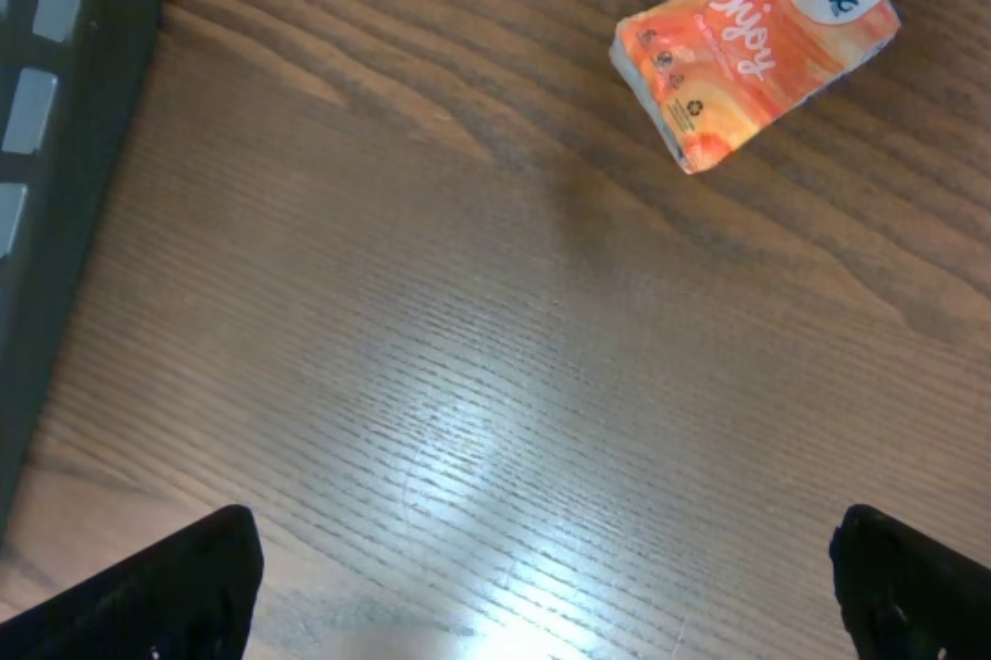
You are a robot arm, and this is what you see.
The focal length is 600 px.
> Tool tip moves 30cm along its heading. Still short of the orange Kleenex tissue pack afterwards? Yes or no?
No.
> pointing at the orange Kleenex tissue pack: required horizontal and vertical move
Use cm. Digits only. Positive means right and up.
5.5, 6.6
